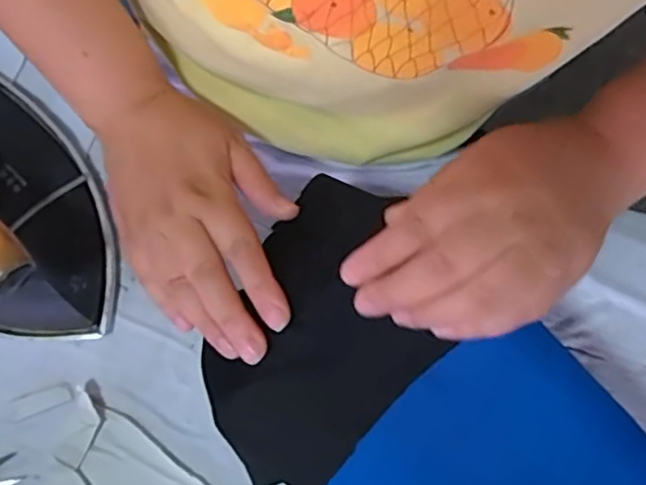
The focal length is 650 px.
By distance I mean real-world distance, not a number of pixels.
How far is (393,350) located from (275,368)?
60 millimetres

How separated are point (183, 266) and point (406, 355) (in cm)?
12.1

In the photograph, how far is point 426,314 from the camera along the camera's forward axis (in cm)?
29.6

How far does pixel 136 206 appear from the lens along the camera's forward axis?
34.9 centimetres

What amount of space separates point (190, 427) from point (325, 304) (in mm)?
168

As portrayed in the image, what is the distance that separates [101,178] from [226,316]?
203mm

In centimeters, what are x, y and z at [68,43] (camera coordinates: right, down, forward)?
(-13.0, -10.2, 32.8)

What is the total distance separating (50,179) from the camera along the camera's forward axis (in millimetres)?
443

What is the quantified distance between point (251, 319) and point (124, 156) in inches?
4.77

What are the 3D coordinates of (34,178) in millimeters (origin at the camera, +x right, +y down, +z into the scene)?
(-197, -45, 443)

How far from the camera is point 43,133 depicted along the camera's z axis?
0.464 metres

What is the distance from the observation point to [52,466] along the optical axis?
1.423ft

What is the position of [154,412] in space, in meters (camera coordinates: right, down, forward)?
(-0.114, 0.114, 0.443)

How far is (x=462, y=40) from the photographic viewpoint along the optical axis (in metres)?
0.267

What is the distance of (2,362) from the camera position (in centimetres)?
44.6

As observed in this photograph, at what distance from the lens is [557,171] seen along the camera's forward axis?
293 mm

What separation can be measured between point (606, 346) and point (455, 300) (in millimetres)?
233

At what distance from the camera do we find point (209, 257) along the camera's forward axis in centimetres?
32.8
